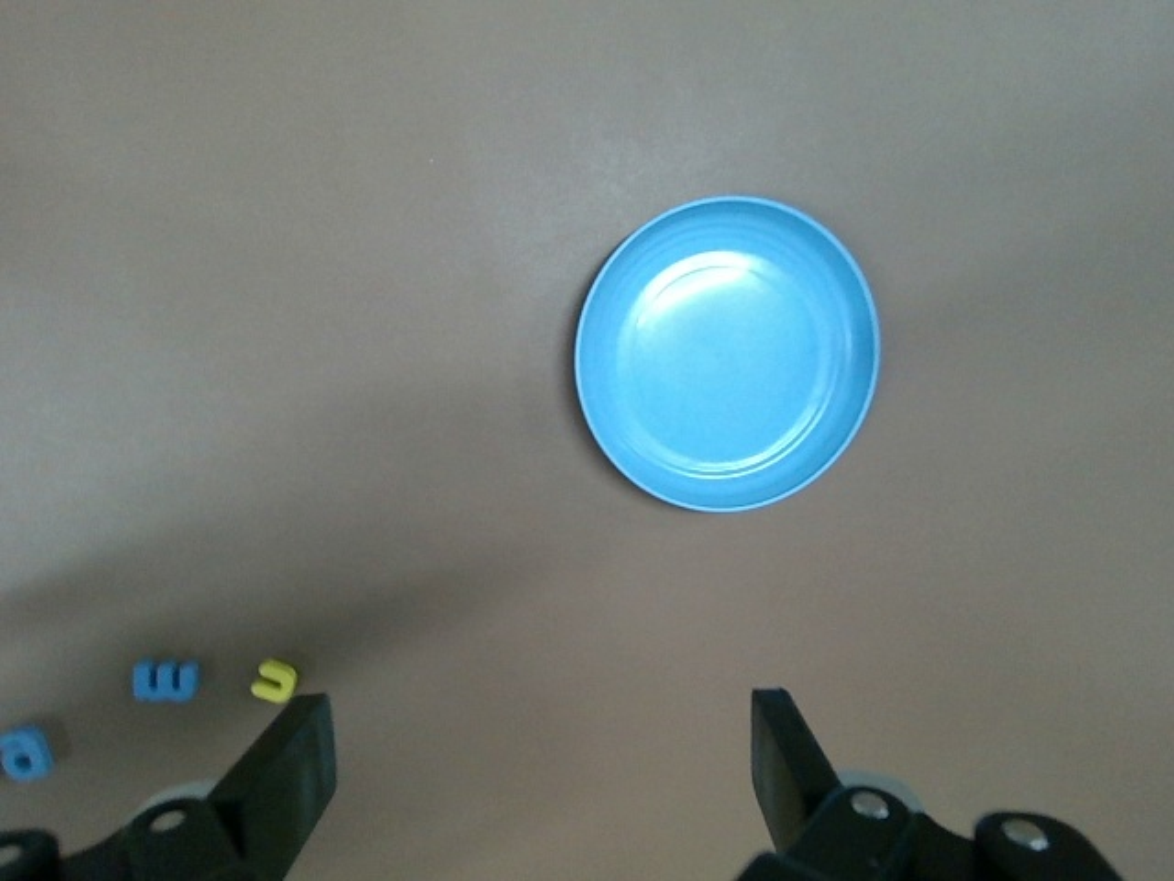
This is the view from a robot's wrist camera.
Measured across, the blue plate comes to 19.6 cm.
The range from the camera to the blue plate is 46.3 cm.
